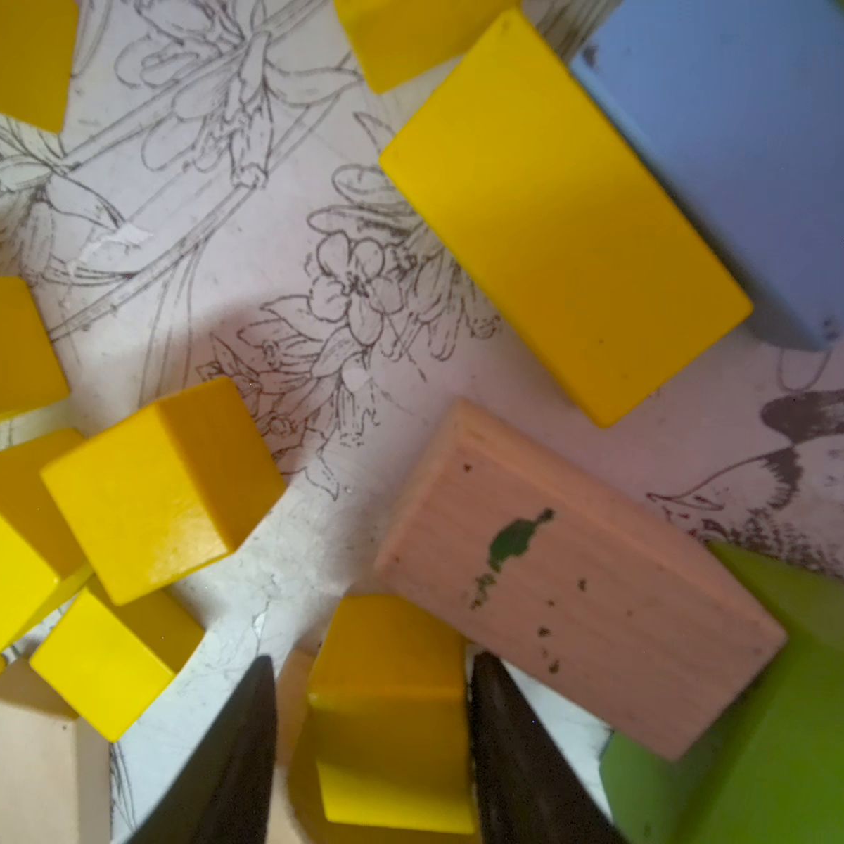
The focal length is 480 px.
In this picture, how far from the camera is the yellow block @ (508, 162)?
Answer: The yellow block @ (508, 162) lies at roughly 79 mm from the camera.
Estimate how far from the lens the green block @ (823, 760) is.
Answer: The range from the camera to the green block @ (823, 760) is 74 mm.
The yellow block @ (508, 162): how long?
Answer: Measured along its longest side, the yellow block @ (508, 162) is about 60 mm.
